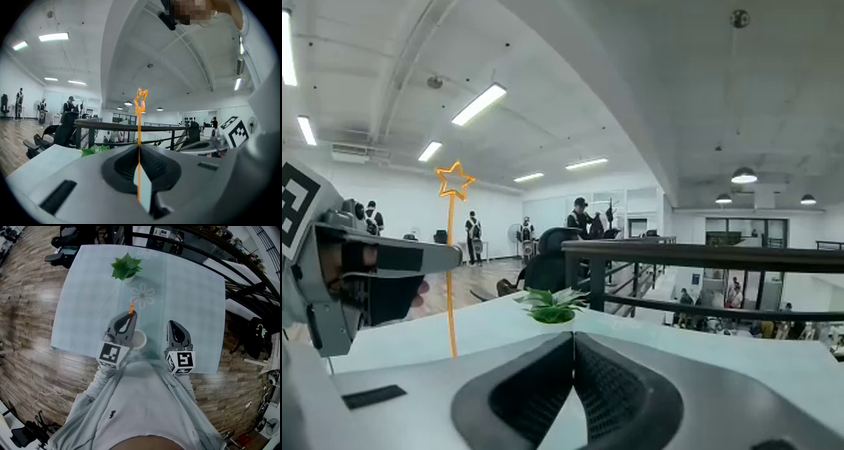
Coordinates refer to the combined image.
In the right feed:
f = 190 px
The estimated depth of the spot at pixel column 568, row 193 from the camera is five hundred fifty-six centimetres.
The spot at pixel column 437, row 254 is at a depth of fifteen centimetres.
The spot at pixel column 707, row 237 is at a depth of five hundred nineteen centimetres.
